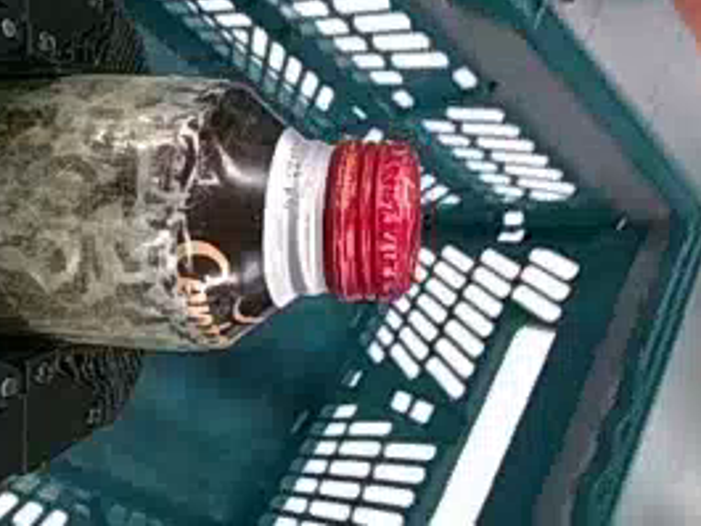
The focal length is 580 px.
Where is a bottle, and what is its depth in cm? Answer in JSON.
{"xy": [112, 212], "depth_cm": 12.9}
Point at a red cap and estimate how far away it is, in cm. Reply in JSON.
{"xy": [374, 220], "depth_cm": 13.5}
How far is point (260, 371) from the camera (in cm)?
42.7
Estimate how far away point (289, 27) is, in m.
0.319
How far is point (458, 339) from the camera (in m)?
0.364
